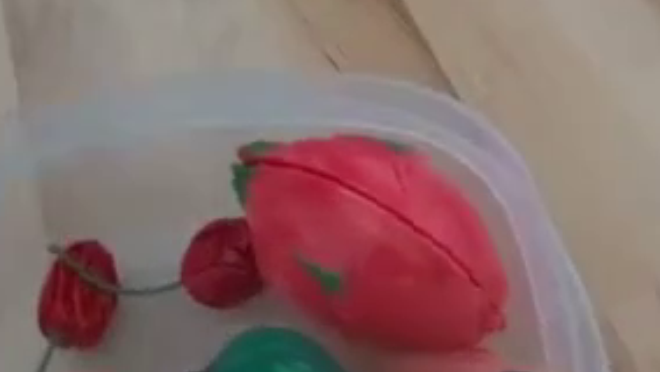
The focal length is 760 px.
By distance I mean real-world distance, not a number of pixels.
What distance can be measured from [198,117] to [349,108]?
0.165 feet

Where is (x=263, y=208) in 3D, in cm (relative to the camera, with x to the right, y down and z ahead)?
(-1.6, 0.5, 17.6)

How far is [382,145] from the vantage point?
0.181 metres

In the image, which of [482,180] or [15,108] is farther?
[15,108]

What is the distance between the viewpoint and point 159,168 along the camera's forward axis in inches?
9.58

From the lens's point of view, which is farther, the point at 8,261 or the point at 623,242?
the point at 8,261

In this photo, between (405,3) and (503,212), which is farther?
(405,3)

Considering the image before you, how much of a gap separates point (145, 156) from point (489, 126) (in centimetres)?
11.0

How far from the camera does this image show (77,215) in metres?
0.237

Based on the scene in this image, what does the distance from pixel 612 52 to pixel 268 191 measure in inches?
5.16

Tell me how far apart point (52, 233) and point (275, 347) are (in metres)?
0.113

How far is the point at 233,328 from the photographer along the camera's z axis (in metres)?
0.207

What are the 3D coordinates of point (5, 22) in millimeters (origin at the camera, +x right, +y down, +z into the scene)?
(-125, -62, 291)

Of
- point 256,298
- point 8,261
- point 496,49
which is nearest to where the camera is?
point 256,298

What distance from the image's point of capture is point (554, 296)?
0.203 m

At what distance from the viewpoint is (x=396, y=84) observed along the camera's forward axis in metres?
0.249

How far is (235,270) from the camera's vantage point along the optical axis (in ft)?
0.641

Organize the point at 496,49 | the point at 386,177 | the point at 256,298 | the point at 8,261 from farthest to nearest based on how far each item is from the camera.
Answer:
the point at 496,49 > the point at 8,261 > the point at 256,298 > the point at 386,177

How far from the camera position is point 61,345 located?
0.204 m

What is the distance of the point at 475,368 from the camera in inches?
6.47

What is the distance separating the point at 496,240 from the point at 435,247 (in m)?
0.057

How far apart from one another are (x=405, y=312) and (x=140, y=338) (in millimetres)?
87

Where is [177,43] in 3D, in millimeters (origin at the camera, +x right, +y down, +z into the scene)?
(-54, -50, 273)
